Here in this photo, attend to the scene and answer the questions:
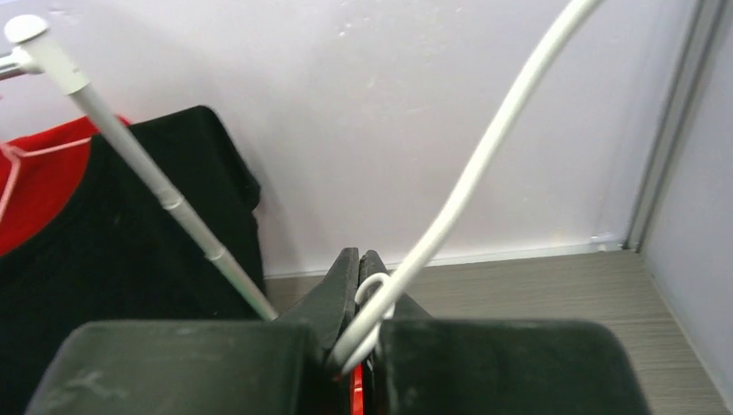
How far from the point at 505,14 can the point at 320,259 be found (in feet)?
1.828

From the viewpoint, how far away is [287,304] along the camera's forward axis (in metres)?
0.785

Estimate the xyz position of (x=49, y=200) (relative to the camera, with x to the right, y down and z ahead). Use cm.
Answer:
(-37.9, -0.8, 46.4)

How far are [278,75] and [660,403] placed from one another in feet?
2.297

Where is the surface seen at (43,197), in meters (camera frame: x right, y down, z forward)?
(-0.383, -0.012, 0.459)

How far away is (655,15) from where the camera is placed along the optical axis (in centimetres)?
50.9

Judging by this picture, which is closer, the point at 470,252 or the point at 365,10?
the point at 365,10

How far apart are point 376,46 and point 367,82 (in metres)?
0.053

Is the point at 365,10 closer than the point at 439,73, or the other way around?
the point at 365,10

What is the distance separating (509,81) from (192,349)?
615 millimetres

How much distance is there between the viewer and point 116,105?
62.6 cm

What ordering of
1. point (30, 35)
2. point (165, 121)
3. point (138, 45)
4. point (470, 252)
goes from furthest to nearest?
point (470, 252), point (138, 45), point (165, 121), point (30, 35)

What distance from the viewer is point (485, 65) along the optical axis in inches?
22.03

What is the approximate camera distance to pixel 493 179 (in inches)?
26.69

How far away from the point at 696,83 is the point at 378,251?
1.847 ft

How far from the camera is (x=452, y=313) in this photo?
69.2 cm

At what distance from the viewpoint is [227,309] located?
624 mm

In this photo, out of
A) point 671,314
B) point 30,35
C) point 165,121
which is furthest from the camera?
point 671,314

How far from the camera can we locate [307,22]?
536 mm

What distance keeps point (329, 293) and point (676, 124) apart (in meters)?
0.661

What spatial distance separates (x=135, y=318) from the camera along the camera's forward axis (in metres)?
0.571

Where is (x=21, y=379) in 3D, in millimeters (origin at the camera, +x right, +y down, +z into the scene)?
(-429, 213, 481)
